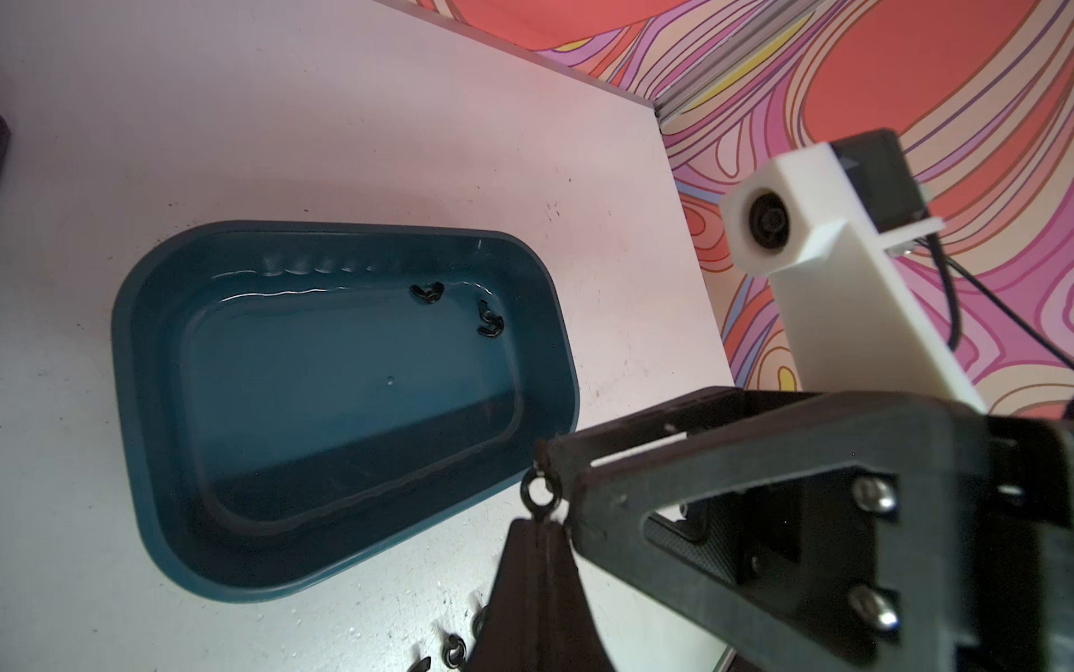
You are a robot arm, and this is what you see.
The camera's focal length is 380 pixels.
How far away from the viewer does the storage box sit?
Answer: 5.8 in
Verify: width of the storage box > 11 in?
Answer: nope
